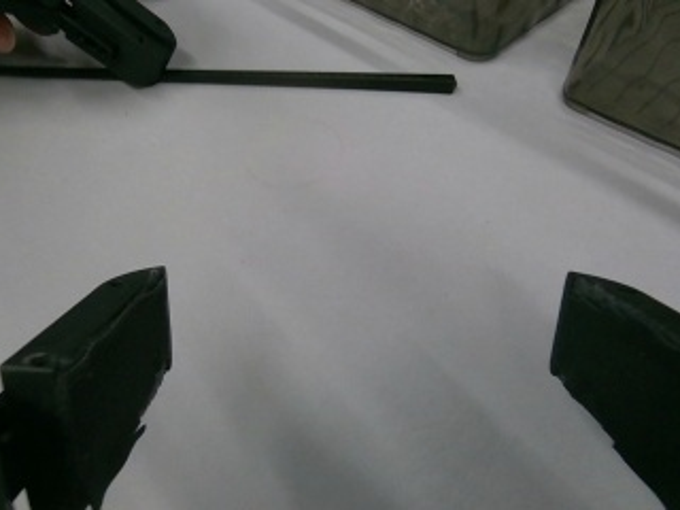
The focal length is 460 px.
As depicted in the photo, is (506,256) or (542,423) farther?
(506,256)

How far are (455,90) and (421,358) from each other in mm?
119

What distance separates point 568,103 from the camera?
186mm

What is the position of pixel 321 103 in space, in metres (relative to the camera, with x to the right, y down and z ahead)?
(-0.008, -0.064, 0.195)

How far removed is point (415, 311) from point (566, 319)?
51mm

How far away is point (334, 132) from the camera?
184 millimetres

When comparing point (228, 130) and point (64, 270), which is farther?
point (228, 130)

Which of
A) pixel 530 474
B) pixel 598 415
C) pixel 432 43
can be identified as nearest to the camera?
pixel 598 415

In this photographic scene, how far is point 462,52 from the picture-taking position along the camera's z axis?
0.207 meters

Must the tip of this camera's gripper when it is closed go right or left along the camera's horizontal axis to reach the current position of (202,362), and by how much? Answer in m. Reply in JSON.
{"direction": "left", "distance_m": 0.042}

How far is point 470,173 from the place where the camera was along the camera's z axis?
6.62 inches

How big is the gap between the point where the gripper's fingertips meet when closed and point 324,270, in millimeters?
36

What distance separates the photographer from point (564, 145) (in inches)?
6.82

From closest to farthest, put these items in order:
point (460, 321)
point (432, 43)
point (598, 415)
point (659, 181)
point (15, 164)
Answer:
point (598, 415), point (460, 321), point (659, 181), point (15, 164), point (432, 43)

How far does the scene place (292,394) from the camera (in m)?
0.126

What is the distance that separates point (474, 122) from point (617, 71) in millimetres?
49

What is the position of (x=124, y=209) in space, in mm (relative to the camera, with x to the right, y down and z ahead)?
(-81, -17, 168)

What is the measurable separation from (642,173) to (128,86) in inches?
8.45

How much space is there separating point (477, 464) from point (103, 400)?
0.090 meters

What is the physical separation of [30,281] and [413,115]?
154 mm

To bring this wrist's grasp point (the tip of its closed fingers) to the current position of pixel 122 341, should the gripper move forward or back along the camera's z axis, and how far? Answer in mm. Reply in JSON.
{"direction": "back", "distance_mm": 45}

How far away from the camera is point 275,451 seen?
4.64 inches

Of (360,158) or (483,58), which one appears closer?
(360,158)

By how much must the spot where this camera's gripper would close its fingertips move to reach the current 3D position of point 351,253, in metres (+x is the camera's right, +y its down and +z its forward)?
(0.001, -0.009, 0.038)

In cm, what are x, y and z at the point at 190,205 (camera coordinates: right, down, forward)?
(-5.5, -1.8, 16.7)

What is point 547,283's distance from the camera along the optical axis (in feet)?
0.465

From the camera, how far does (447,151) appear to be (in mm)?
175
